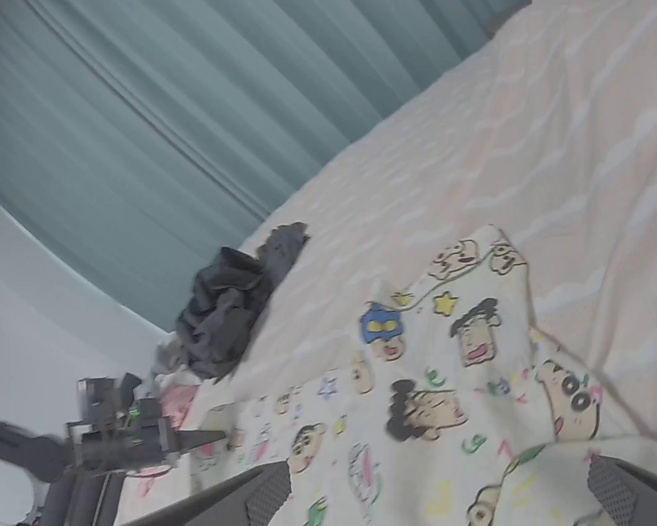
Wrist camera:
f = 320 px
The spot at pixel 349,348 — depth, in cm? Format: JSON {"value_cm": 33.3}
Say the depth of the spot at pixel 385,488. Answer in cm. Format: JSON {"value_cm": 16.8}
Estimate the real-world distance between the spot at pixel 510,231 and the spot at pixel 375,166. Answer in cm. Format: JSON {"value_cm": 53.9}
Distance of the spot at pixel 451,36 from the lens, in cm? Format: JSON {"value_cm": 110.8}
